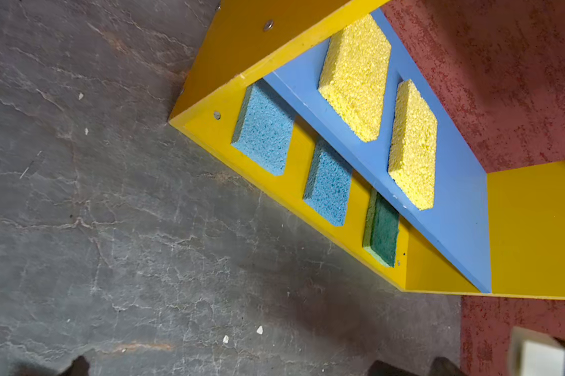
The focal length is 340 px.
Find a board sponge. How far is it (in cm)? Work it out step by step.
Location: (412, 161)
Endpoints: (410, 200), (415, 86)
Size in pixels = sqrt((415 - 410)^2 + (200 - 86)^2) = 114 px
Real size ≈ 12.7 cm
Depth = focal length * real size / size in pixels = 340 * 12.7 / 114 = 37.9 cm
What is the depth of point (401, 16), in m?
0.563
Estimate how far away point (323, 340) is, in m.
0.456
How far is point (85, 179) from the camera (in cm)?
28.6
